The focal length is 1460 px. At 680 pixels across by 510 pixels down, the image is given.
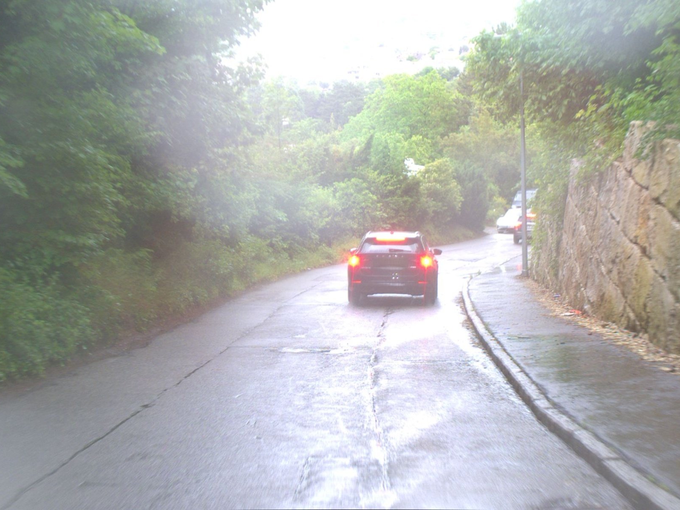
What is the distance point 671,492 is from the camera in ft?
25.7

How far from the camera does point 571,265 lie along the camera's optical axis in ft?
91.6

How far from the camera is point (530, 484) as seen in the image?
9.05 meters

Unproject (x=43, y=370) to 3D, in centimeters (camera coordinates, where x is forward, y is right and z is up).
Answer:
(1443, -293, -114)

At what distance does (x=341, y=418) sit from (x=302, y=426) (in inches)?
18.8

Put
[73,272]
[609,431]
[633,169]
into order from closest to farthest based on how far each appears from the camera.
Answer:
[609,431] → [73,272] → [633,169]

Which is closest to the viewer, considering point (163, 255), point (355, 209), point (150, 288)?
point (150, 288)

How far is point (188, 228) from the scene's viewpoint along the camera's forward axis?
27701mm

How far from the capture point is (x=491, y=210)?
77.8 m

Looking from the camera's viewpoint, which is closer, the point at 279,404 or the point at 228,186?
the point at 279,404

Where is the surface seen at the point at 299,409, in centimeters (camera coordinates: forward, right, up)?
(1251, -34, -131)

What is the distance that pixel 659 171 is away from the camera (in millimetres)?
17487

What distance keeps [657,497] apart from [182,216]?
1923cm

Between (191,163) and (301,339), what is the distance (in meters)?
6.28

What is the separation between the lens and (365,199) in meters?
56.5

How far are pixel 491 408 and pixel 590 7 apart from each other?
41.8 feet

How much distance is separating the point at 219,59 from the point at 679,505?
20.6m

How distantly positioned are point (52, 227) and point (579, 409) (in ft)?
26.1

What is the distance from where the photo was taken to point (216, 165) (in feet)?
83.6

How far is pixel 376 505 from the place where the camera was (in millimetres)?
8333

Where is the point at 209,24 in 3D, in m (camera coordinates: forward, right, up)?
(27.88, -2.50, 4.39)

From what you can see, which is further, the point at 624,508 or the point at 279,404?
the point at 279,404
